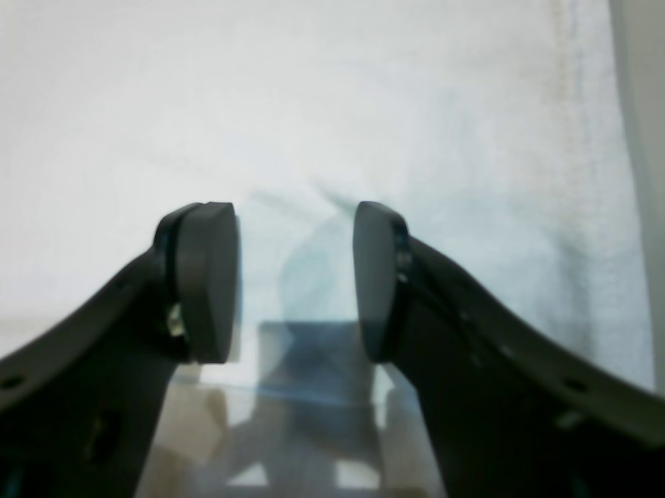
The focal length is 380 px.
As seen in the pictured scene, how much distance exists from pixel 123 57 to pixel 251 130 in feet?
0.180

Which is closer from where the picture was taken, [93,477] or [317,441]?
[93,477]

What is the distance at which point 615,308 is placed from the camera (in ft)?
0.383

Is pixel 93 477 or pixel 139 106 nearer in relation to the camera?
pixel 93 477

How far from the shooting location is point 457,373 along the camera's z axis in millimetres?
70

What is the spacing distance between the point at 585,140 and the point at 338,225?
3.21 inches

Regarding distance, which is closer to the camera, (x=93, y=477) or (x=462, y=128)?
(x=93, y=477)

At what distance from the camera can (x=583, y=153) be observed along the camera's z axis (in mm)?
121

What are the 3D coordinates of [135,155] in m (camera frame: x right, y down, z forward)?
(-0.071, -0.034, 0.132)

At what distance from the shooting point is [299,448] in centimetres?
11.7

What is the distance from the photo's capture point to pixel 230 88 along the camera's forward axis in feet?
0.437

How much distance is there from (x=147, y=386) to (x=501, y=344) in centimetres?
6.9

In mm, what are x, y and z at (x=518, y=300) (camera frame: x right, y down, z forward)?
(58, 16, 121)

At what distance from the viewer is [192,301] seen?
0.081 meters

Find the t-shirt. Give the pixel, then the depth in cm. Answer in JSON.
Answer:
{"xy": [356, 104], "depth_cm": 13.1}

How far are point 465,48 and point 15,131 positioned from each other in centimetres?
16.0

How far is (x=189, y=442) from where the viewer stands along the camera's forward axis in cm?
11.7

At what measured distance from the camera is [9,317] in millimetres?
124
